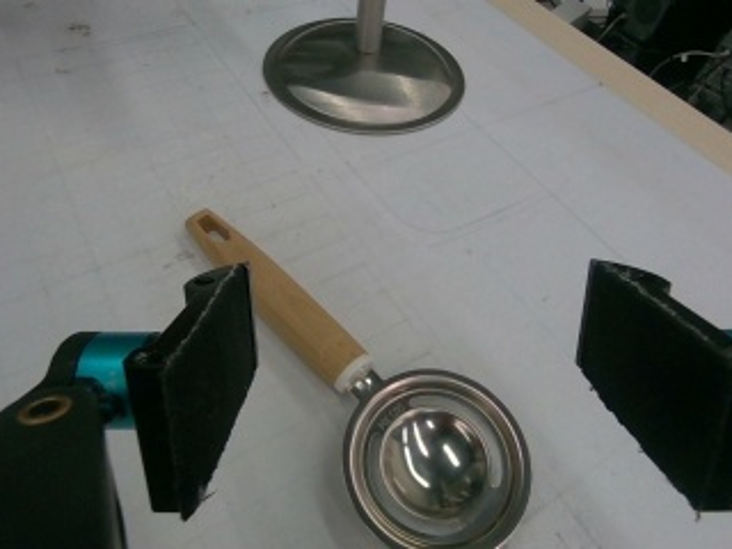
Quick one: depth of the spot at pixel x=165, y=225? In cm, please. Approximately 26.0 cm
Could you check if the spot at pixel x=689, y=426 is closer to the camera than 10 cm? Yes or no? Yes
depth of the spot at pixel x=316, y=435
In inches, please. Approximately 7.8 in
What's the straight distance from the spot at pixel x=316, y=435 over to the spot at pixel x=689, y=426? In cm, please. Approximately 14.8 cm
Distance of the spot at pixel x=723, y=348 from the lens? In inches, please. Approximately 2.7 in
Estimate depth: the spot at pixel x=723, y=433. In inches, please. Approximately 2.7 in
